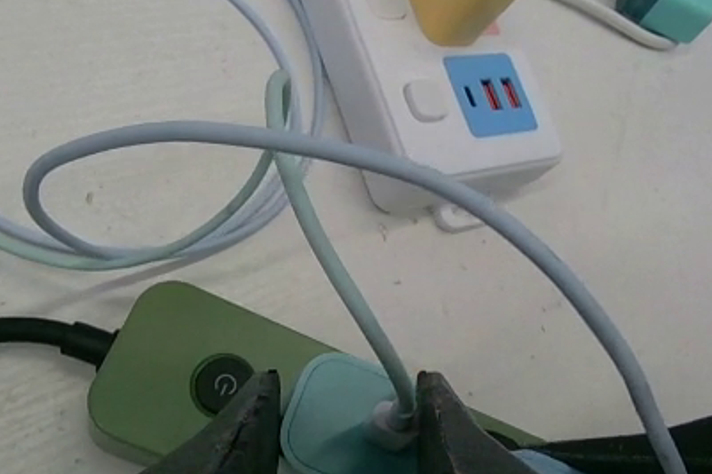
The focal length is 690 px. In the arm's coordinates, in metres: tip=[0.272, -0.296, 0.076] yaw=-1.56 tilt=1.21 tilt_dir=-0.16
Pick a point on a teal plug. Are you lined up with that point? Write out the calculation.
Teal plug: pixel (329, 410)
Going straight down, the gripper lands at: (353, 388)
Error right in the picture ≈ -0.006 m
Error up in the picture ≈ -0.005 m
Picture right, in the arm's axes = (cos(yaw), sin(yaw)) = (cos(-1.56), sin(-1.56)) = (0.011, -1.000)
Picture up, in the arm's axes = (-sin(yaw), cos(yaw)) = (1.000, 0.011)
Move = error right × picture right + error up × picture up = -0.006 × (0.011, -1.000) + (-0.005) × (1.000, 0.011) = (-0.005, 0.006) m
Goal = tip + move = (0.272, -0.296) + (-0.005, 0.006) = (0.267, -0.290) m
Length of the move = √((-0.005)² + 0.006²) = 0.008 m
Lined up (within 0.02 m)? 0.008 < 0.02, so yes
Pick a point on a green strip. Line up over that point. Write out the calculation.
Green strip: pixel (176, 364)
Going straight down, the gripper lands at: (353, 388)
Error right in the picture ≈ -0.032 m
Error up in the picture ≈ 0.011 m
Picture right, in the arm's axes = (cos(yaw), sin(yaw)) = (cos(-1.56), sin(-1.56)) = (0.011, -1.000)
Picture up, in the arm's axes = (-sin(yaw), cos(yaw)) = (1.000, 0.011)
Move = error right × picture right + error up × picture up = -0.032 × (0.011, -1.000) + 0.011 × (1.000, 0.011) = (0.011, 0.032) m
Goal = tip + move = (0.272, -0.296) + (0.011, 0.032) = (0.283, -0.264) m
Length of the move = √(0.011² + 0.032²) = 0.034 m
Lined up before moving (within 0.02 m)? 0.034 ≥ 0.02, so no
